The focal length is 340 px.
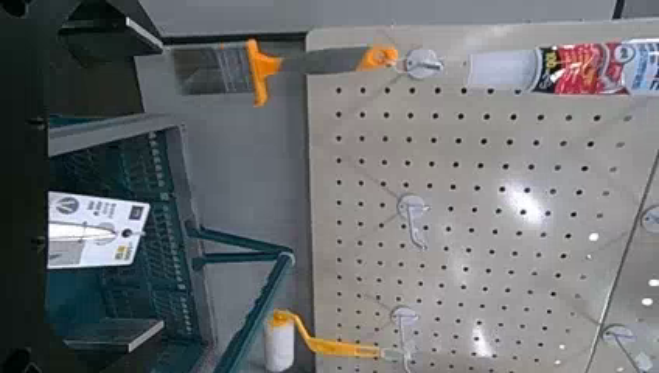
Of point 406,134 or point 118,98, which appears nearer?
point 406,134

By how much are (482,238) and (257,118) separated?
34.3 centimetres

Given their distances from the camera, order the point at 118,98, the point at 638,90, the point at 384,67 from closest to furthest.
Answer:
1. the point at 638,90
2. the point at 384,67
3. the point at 118,98

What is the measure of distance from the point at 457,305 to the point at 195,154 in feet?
1.448

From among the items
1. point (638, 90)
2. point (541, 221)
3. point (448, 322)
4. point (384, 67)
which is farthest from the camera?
point (448, 322)

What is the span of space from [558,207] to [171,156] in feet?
1.480

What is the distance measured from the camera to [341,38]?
39.6cm

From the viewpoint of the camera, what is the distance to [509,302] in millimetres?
461

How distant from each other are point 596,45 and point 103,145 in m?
0.476

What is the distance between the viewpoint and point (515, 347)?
48.5 cm

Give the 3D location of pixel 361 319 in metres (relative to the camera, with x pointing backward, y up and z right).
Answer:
(-0.511, -0.196, 0.045)

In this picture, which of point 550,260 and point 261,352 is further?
point 261,352

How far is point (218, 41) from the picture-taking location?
43.8 cm

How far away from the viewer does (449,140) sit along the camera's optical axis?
0.404m

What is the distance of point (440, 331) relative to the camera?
0.495 m

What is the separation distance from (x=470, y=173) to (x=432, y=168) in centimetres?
4.5

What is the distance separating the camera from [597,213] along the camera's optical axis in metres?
0.403

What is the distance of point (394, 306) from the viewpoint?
0.494m

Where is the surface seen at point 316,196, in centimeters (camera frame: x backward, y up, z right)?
(-45.8, -0.8, -2.1)

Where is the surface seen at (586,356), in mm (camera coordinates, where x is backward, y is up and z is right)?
(-472, -235, 360)

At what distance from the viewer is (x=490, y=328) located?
0.480 metres

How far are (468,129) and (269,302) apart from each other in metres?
0.293

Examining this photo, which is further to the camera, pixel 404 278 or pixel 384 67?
pixel 404 278
